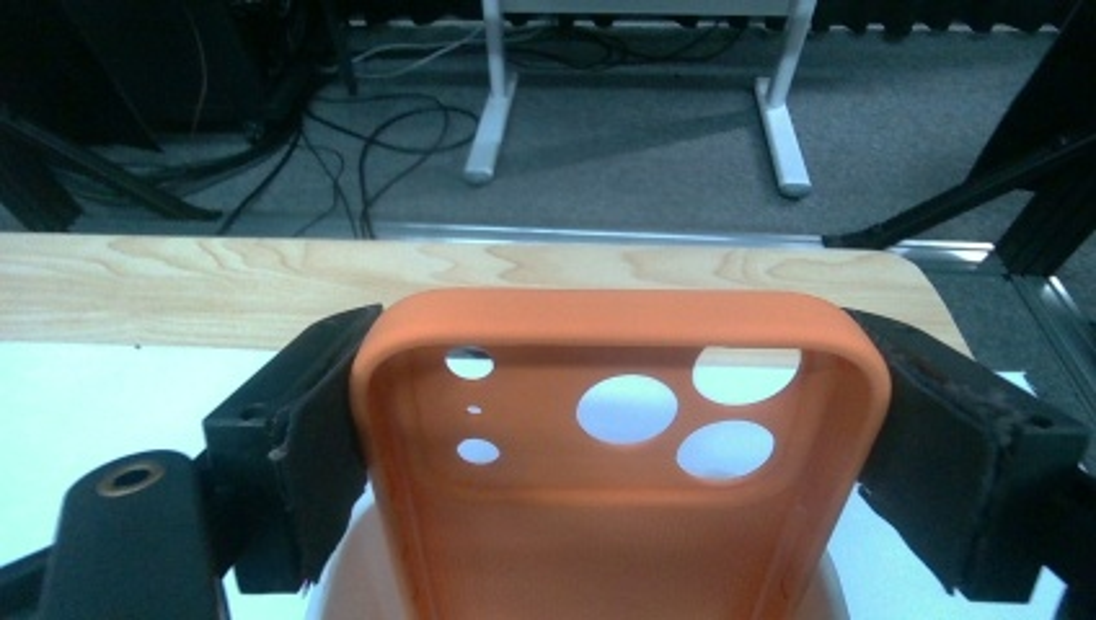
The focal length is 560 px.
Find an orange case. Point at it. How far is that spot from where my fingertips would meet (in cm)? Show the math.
Where the fingertips would meet: at (591, 341), depth: about 11.2 cm
Orange case: at (572, 530), depth: about 9.7 cm
Forward = object depth - fingertip depth = 9.7 - 11.2 = -1.5 cm
Right of the fingertips: about -0.4 cm
Down from the fingertips: about 3.2 cm
Straight-line distance = sqrt(forward^2 + right^2 + down^2) = sqrt((-1.5)^2 + (-0.4)^2 + 3.2^2) = 3.6 cm
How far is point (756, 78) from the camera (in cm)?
164.9
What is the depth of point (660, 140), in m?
1.472
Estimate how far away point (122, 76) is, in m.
1.211
